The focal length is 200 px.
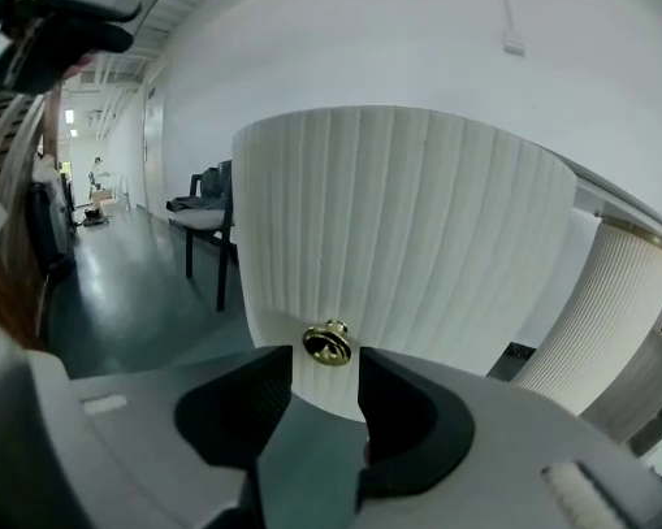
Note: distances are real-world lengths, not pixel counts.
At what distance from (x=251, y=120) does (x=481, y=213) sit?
1.322 m

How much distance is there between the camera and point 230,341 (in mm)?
730

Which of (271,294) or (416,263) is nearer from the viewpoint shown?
(416,263)

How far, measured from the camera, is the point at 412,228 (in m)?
0.077

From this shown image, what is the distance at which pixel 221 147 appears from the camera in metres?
1.124

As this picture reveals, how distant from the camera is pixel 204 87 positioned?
1009 millimetres

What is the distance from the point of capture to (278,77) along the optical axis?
2.513ft

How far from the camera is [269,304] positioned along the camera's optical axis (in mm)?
112

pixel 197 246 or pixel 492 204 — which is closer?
pixel 492 204

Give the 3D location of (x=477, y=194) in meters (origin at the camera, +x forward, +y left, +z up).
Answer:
(0.068, -0.062, 0.029)

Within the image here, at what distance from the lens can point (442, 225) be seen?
0.075 metres

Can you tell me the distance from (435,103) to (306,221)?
84.6 cm

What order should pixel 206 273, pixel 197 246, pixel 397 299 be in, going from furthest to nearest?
pixel 197 246, pixel 206 273, pixel 397 299

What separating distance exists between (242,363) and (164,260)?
5.440 feet

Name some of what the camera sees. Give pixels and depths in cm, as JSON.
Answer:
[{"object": "brass knob", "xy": [327, 345], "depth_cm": 10.0}]

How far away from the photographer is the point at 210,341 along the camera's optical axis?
0.710 m

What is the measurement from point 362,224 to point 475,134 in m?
0.062

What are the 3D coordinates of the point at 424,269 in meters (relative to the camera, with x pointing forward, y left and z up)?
(0.084, -0.042, -0.003)
